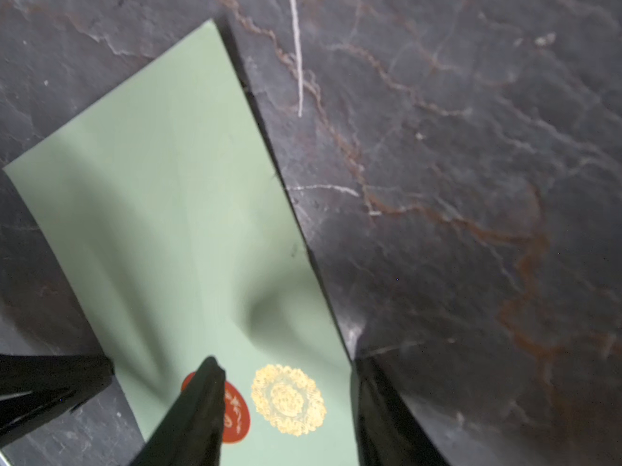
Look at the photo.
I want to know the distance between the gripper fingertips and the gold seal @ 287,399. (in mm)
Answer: 17 mm.
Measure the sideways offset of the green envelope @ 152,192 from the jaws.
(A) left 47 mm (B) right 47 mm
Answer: A
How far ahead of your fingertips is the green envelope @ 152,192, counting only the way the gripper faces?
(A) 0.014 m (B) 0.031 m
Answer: B
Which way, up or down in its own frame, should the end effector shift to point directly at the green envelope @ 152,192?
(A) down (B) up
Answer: B
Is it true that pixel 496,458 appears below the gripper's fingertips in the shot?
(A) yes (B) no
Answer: A
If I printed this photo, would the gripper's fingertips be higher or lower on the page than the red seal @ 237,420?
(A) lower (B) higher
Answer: B
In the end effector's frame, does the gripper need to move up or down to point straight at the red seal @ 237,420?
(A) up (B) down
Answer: B
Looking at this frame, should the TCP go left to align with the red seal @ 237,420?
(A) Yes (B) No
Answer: A
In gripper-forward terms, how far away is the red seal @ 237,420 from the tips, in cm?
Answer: 0.7 cm.
